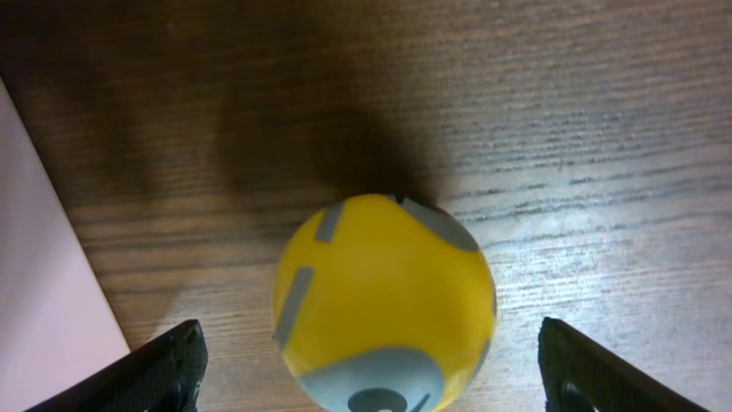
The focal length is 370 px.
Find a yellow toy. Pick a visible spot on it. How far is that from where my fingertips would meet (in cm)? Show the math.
Where the fingertips would meet: at (361, 340), depth ~ 9.5 cm
Yellow toy: at (384, 291), depth ~ 7.8 cm
Forward = object depth - fingertip depth = 7.8 - 9.5 = -1.7 cm
Right of the fingertips ~ 0.5 cm
Down from the fingertips ~ -1.7 cm
Total distance = sqrt(forward**2 + right**2 + down**2) = sqrt((-1.7)**2 + 0.5**2 + (-1.7)**2) = 2.5 cm
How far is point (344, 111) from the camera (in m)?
0.108
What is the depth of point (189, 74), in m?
0.104
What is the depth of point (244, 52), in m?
0.101
